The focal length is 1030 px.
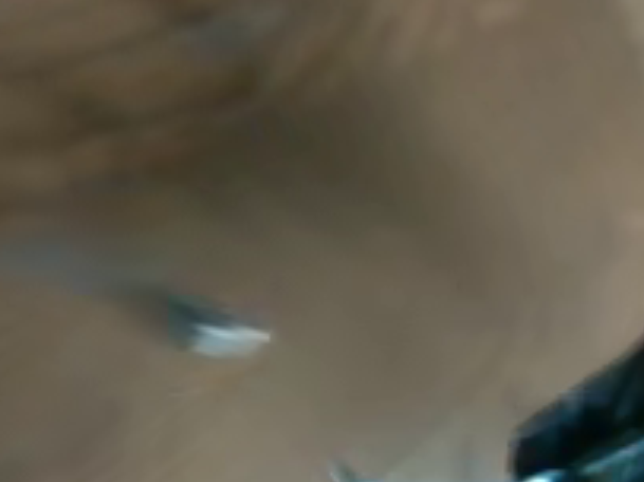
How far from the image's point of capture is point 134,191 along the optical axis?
15.31 inches

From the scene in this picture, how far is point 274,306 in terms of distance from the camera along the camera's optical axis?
1.426 feet

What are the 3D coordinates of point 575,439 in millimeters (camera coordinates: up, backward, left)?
(-47, -241, -59)

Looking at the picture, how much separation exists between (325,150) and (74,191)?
159 millimetres

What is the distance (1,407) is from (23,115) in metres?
0.103

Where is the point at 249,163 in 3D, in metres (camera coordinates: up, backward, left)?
(0.032, -0.447, 0.032)

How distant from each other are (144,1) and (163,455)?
0.597 feet

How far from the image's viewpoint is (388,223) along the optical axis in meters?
0.522

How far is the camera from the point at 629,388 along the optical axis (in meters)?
0.249

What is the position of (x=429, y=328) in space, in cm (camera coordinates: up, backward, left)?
(-4.5, -52.6, -5.4)

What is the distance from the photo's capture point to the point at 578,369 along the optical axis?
2.137 feet

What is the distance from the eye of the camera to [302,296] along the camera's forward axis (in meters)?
0.452

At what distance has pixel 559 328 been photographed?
0.642 metres

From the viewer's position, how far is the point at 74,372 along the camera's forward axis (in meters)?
0.343

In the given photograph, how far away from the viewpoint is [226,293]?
1.357 feet

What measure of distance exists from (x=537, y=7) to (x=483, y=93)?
13.6 centimetres

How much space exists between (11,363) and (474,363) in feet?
0.957

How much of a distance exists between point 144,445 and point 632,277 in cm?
49.4
